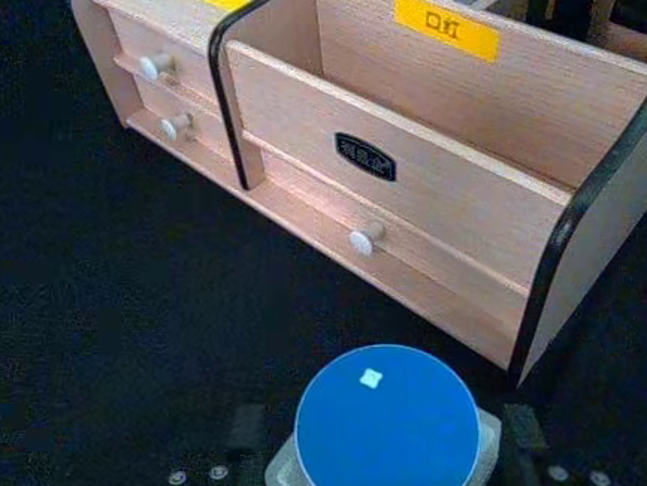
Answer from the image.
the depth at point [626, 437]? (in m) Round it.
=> 0.21 m
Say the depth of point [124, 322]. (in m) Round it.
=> 0.27 m
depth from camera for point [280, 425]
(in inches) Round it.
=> 9 in
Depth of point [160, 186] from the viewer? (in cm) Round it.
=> 33 cm
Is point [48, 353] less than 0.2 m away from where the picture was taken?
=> no
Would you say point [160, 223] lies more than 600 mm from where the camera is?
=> no
